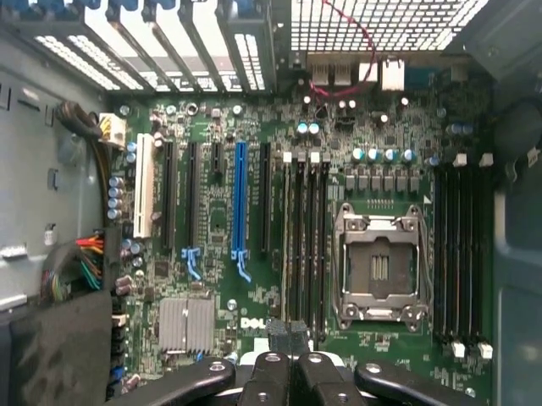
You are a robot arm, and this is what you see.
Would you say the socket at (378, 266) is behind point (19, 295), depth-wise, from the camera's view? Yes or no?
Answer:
Yes.
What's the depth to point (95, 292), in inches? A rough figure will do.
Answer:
10
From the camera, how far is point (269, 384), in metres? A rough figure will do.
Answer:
0.08
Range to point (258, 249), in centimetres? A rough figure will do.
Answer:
28
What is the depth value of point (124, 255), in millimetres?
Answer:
278
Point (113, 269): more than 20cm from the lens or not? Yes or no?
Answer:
Yes.
